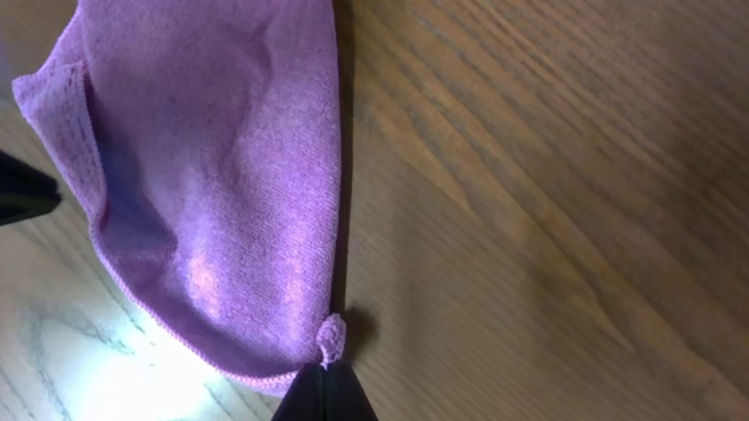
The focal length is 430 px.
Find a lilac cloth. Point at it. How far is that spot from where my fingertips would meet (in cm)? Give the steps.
Where the fingertips would meet: at (321, 395), depth ≈ 9.5 cm
Lilac cloth: at (177, 101), depth ≈ 23.0 cm
Ahead = object depth - fingertip depth = 23.0 - 9.5 = 13.5 cm
Right of the fingertips ≈ -7.8 cm
Down from the fingertips ≈ -10.7 cm
Distance = sqrt(ahead^2 + right^2 + down^2) = sqrt(13.5^2 + (-7.8)^2 + (-10.7)^2) = 18.9 cm
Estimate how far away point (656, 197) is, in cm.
22.2
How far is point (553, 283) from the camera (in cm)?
22.8
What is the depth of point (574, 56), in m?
0.228
